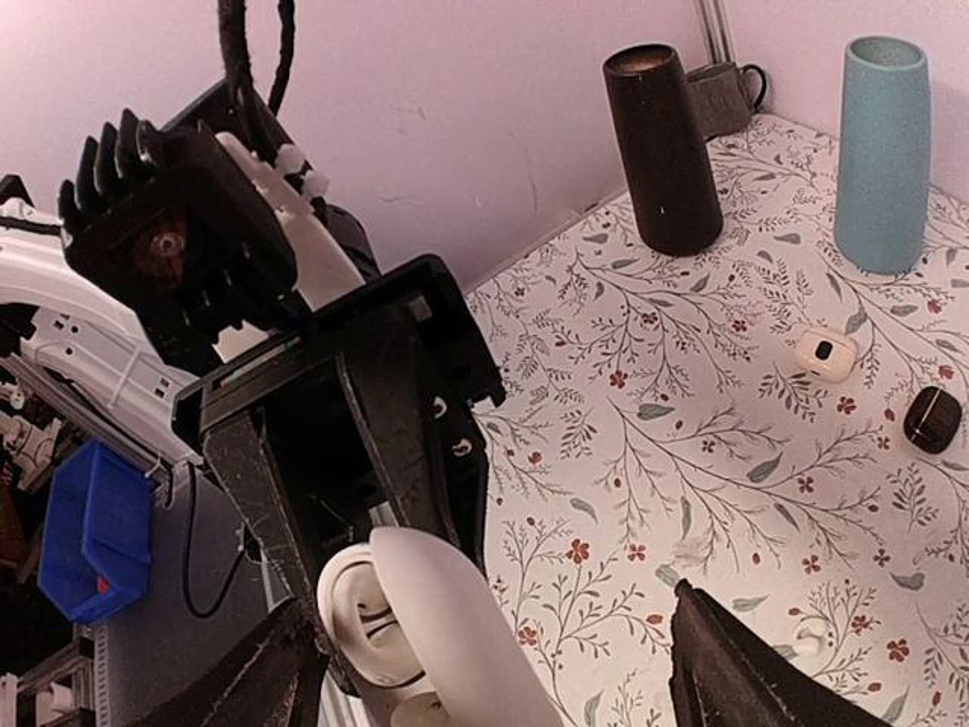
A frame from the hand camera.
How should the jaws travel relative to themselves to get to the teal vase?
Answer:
right 30 cm; up 14 cm; forward 27 cm
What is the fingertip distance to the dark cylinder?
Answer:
44 cm
